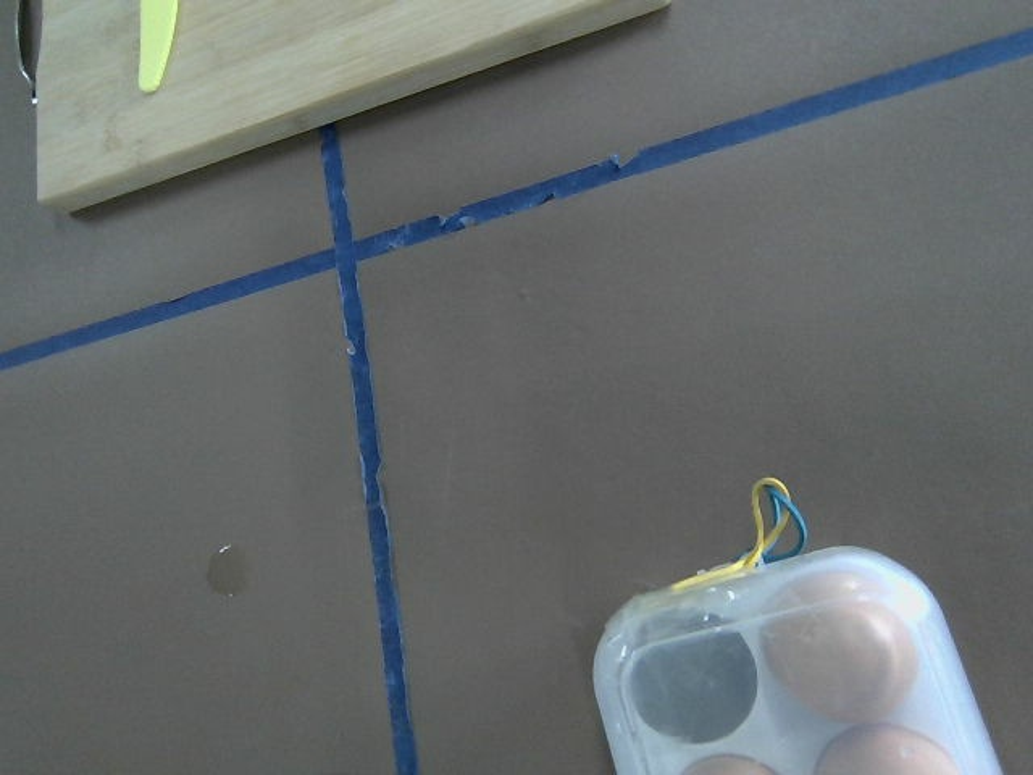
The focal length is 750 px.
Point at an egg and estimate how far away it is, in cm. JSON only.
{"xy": [880, 749], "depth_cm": 21.2}
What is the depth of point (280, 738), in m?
0.321
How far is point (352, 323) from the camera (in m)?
0.340
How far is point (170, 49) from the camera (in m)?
0.378
